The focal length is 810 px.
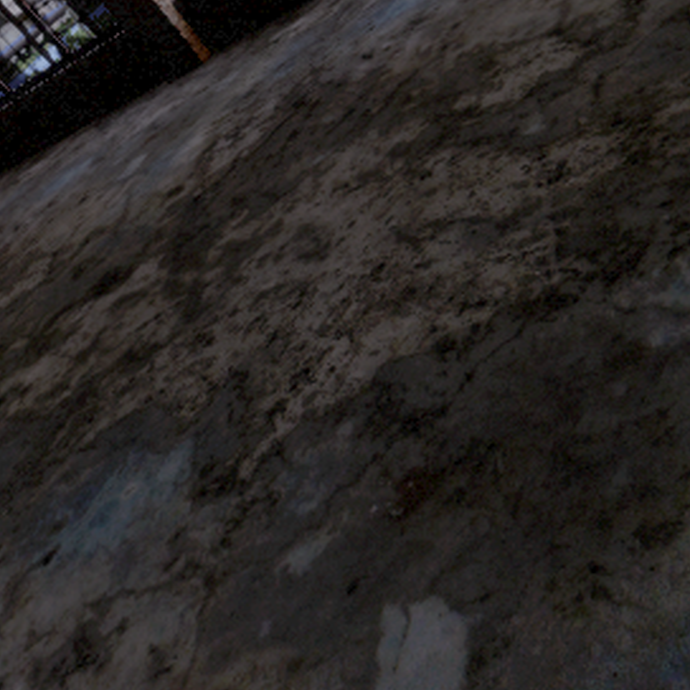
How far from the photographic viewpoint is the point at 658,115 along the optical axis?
2959 millimetres

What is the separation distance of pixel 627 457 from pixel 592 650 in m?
0.49

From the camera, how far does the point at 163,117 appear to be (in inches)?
325

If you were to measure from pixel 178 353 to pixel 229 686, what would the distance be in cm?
199

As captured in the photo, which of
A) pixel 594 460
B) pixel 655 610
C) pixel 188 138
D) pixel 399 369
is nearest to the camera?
pixel 655 610

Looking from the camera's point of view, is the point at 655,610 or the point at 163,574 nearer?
the point at 655,610

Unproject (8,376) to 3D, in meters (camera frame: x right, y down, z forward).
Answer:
(-2.05, 0.17, 5.31)

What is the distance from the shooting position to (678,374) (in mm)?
2078

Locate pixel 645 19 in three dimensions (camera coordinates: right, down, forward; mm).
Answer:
(1413, -1531, 3567)

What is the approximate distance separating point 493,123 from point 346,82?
6.83ft

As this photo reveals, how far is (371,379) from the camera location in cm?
292

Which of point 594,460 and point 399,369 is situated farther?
point 399,369

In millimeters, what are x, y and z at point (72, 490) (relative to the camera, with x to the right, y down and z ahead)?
(-1154, 611, 3713)

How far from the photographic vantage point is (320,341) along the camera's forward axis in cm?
332

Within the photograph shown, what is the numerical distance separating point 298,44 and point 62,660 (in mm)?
5726

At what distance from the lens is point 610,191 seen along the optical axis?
281cm

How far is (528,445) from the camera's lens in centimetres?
224

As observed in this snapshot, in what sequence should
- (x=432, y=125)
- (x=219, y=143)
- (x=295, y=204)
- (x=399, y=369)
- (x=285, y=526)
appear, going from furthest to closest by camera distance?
(x=219, y=143)
(x=295, y=204)
(x=432, y=125)
(x=399, y=369)
(x=285, y=526)

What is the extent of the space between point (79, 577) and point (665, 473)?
222cm

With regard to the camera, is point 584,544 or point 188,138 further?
point 188,138

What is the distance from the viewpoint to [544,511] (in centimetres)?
206

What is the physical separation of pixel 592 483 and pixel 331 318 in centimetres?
160

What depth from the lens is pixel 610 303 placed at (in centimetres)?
242
